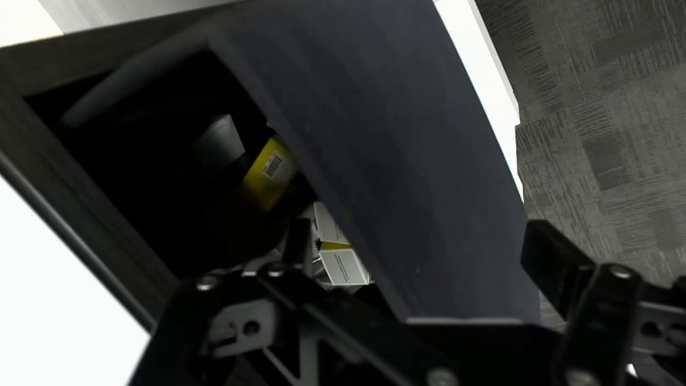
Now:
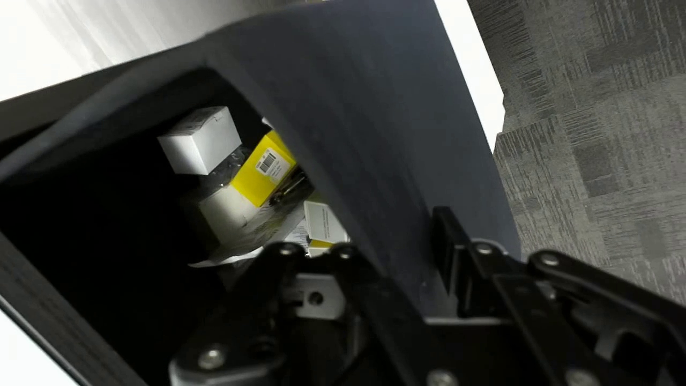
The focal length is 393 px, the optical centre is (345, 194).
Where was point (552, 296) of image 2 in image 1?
on the gripper
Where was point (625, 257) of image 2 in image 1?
[638, 249]
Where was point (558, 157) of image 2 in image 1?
[567, 152]
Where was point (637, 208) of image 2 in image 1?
[649, 199]
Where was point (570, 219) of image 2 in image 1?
[582, 213]
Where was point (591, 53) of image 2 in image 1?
[597, 45]
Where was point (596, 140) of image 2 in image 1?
[606, 132]
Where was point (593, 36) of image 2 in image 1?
[599, 27]
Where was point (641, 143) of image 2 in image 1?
[651, 133]
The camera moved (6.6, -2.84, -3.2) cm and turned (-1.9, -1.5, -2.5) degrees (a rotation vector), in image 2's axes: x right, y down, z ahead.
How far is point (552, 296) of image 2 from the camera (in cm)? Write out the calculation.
Match in image 1: it moves with the camera, so can't triangulate
Estimated depth ≈ 11.2 cm
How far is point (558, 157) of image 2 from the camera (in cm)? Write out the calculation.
Match in image 1: (567, 152)
Lens distortion: small
Corrected for the turn = (567, 152) rotated by (1.9, 1.5, 2.5) degrees = (584, 148)
Shift in x = 584 - 558 = 26 px
Pixels from centre = 584 - 345 = 239 px
Depth = (focal length * move right - pixels from centre * move ahead) / shift = (393 * 6.6 - 239 * (-3.2)) / 26 = (2593.8 - (-764.8)) / 26 = 3358.6 / 26 = 129.2 cm
